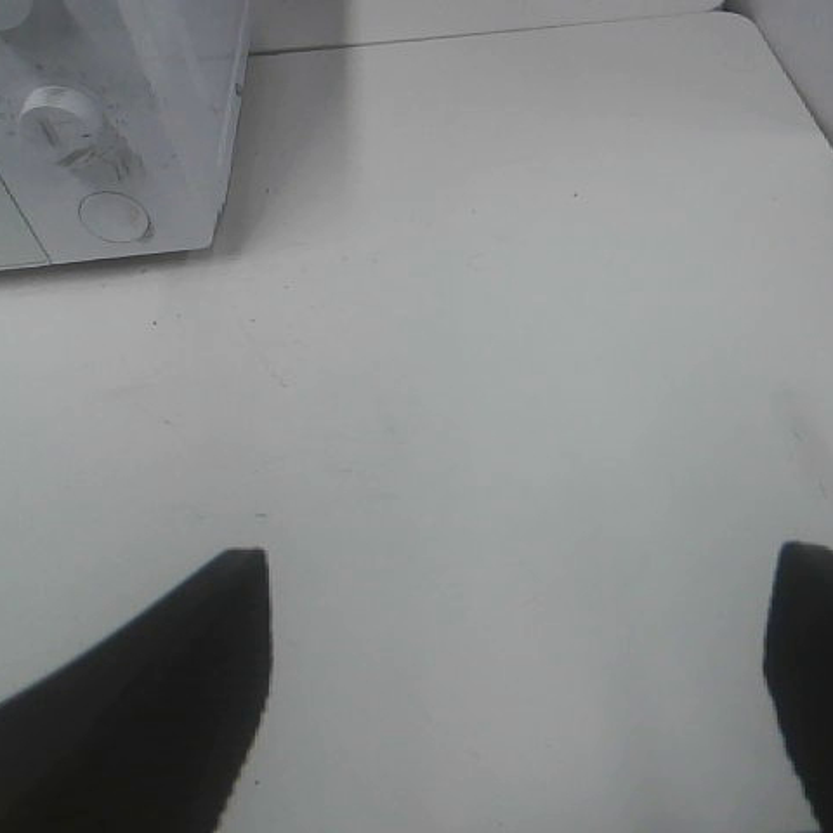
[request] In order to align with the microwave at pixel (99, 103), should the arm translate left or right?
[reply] Left.
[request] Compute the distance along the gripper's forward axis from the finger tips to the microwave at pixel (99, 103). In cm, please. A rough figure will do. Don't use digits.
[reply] Thirty-six centimetres.
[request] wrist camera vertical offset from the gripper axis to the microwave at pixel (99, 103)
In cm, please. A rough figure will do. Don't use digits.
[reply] Five centimetres up.
